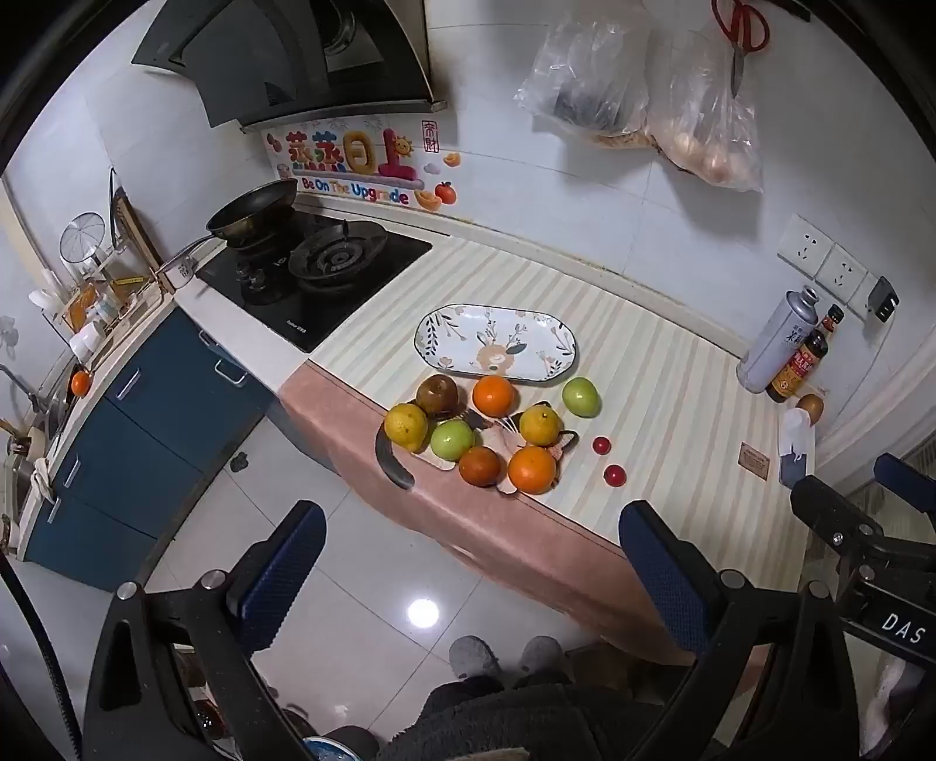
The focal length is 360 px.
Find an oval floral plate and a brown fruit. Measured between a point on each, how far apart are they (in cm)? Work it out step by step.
Oval floral plate: at (495, 346), depth ≈ 62.2 cm
Brown fruit: at (437, 394), depth ≈ 51.6 cm
Gap across the image ≈ 12.4 cm
Depth gap = 62.2 - 51.6 = 10.6 cm
Total distance = √(gap across the image² + depth gap²) = √(12.4² + 10.6²) = 16.3 cm
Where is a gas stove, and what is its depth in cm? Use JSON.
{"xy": [316, 276], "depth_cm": 69.6}
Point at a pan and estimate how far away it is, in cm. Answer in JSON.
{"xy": [258, 214], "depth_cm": 75.4}
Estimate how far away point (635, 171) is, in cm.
48.1
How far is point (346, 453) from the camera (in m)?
0.550
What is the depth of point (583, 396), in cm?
51.5
